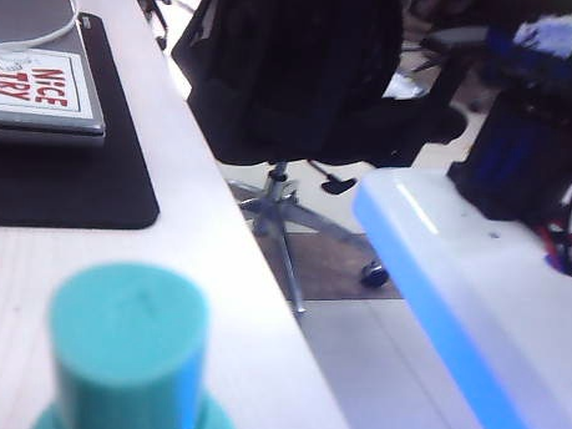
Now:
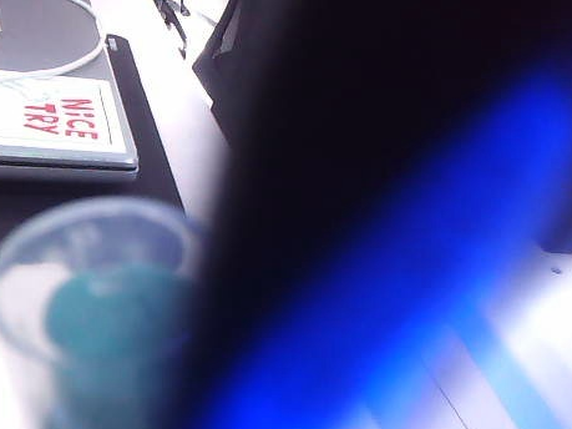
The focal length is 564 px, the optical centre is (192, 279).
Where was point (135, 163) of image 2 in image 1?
[102, 129]
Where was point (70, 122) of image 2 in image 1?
[41, 90]
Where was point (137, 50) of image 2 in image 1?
[111, 28]
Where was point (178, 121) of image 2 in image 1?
[148, 95]
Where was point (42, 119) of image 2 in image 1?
[14, 86]
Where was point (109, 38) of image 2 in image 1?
[82, 15]
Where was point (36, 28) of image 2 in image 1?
[11, 3]
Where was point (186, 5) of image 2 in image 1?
out of view
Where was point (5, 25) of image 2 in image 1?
out of view
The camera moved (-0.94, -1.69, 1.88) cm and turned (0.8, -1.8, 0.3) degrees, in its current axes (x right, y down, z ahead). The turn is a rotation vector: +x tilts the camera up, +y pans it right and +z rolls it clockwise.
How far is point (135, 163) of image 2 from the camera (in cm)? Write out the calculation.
In image 1: (102, 129)
Lens distortion: small
With the camera's turn undone = (102, 129) rotated by (-0.8, 1.8, -0.3) degrees = (120, 138)
Parallax in y = 138 − 163 = -25 px
Pixels from centre = 138 − 279 = -141 px
Depth = (focal length × move down − pixels from centre × move ahead) ÷ parallax = (564 × (-1.69) − (-141) × 1.88) ÷ (-25) = (-953.16 − (-265.08)) ÷ (-25) = -688.08 ÷ (-25) = 27.5 cm
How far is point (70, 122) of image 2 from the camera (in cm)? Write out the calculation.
In image 1: (41, 90)
Lens distortion: small
With the camera's turn undone = (41, 90) rotated by (-0.8, 1.8, -0.3) degrees = (60, 101)
Parallax in y = 101 − 122 = -21 px
Pixels from centre = 101 − 279 = -178 px
Depth = (focal length × move down − pixels from centre × move ahead) ÷ parallax = (564 × (-1.69) − (-178) × 1.88) ÷ (-21) = (-953.16 − (-334.64)) ÷ (-21) = -618.52 ÷ (-21) = 29.5 cm
